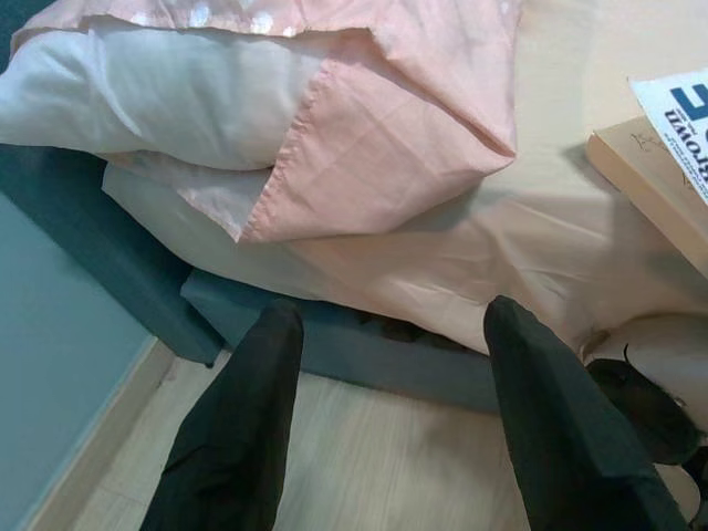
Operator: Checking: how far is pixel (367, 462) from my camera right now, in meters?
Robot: 0.645 meters.
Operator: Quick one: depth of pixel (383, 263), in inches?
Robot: 14.5 inches.
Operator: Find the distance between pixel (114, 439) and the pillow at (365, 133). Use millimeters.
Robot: 694 millimeters.
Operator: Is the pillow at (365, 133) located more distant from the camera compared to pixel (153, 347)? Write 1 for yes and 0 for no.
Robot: 0
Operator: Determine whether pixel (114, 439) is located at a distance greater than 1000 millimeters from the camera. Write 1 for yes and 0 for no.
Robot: 0
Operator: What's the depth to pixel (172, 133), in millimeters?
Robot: 318 millimeters.
